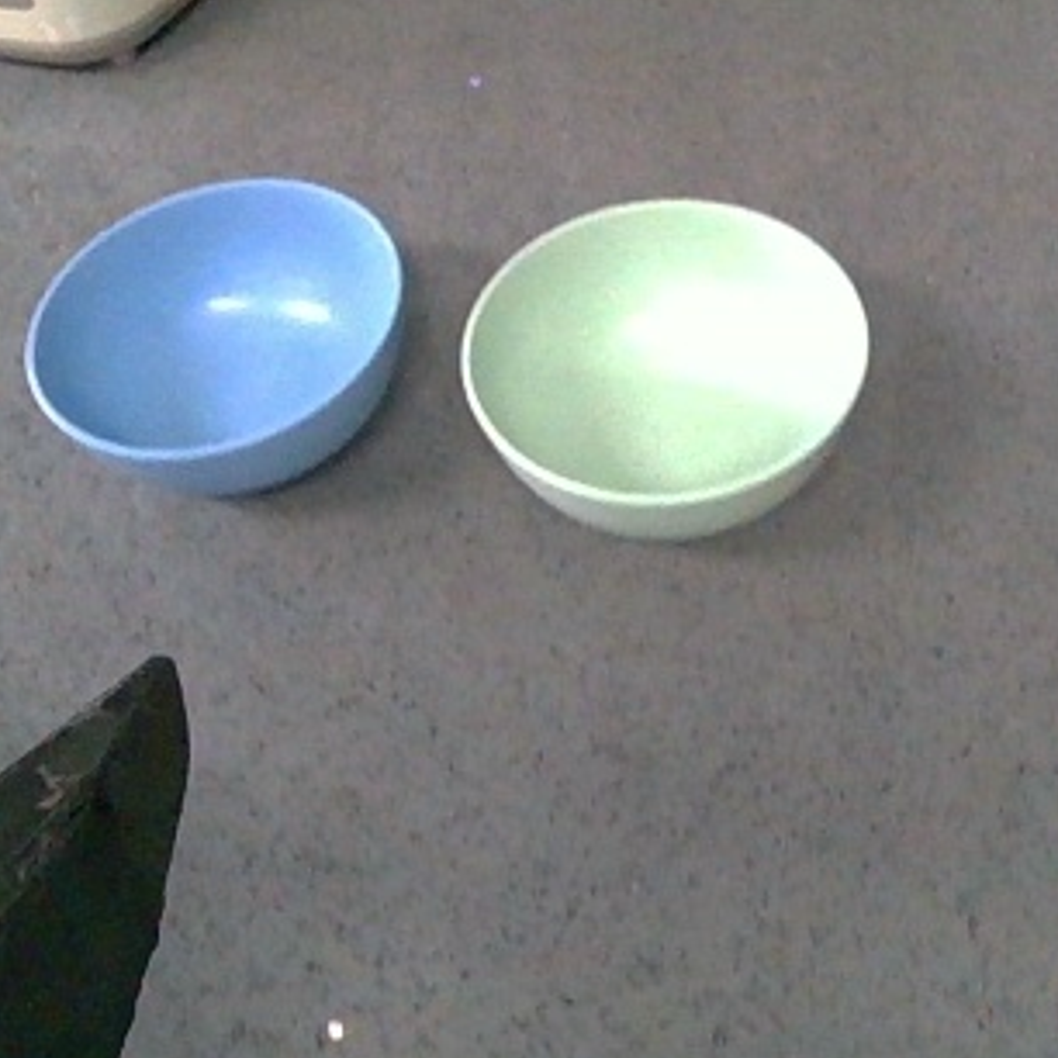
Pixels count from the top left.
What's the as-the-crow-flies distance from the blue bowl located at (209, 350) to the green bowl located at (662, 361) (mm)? 173 mm
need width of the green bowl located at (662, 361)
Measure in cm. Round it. 13 cm
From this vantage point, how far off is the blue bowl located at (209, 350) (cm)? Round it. 52 cm
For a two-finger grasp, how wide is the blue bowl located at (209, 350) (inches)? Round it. 5 in
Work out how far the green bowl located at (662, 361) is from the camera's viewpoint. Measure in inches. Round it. 20 in
